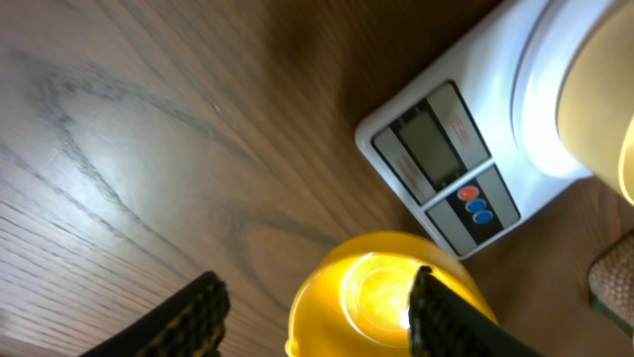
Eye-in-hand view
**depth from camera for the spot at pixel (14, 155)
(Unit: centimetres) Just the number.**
14.9

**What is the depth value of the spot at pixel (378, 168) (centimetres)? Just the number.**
19.4

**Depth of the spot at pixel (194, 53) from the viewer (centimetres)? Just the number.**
15.1

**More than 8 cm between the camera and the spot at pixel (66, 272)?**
Yes.

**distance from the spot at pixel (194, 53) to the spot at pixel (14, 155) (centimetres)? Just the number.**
9.7

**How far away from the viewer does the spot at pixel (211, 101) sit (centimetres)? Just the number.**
16.3

